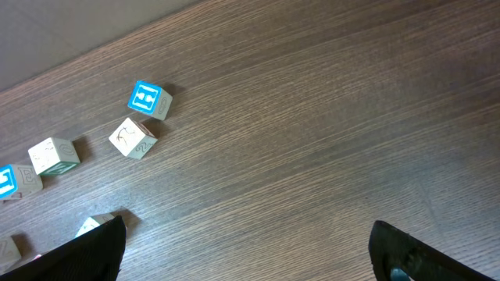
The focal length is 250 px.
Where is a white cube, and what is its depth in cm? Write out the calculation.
Location: (133, 139)
Endpoints: (119, 126), (146, 152)
Span in pixels = √((146 − 119)² + (152 − 126)²) = 37 px
Actual span ≈ 3.9 cm
Distance = focal length × actual span / span in pixels = 250 × 3.9 / 37 = 26.4 cm
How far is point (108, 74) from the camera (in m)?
0.31
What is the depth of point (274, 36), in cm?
29.5
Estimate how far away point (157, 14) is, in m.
0.31
